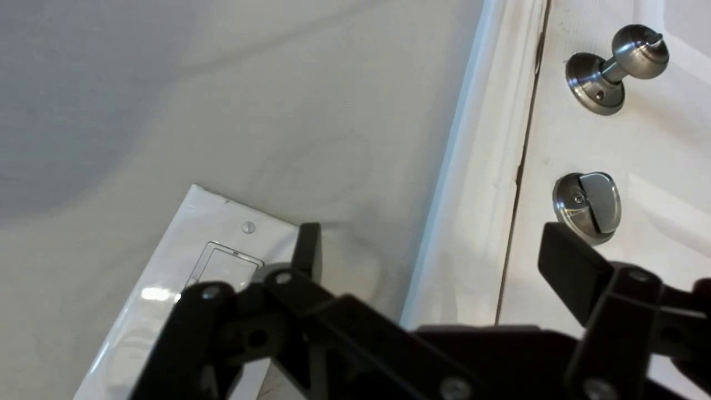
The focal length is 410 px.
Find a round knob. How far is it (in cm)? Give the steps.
Location: (640, 53)
Endpoints: (613, 39), (667, 65)
Size in the image = √((667 - 613)² + (65 - 39)²) = 60 px
Physical size ≈ 5.1 cm
Distance from the camera = focal length × physical size / size in the image = 410 × 5.1 / 60 = 34.9 cm
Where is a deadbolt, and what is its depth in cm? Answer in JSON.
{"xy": [586, 193], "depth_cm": 34.5}
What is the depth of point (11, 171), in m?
0.214
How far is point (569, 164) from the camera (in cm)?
36.6
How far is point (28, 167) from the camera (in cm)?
21.7
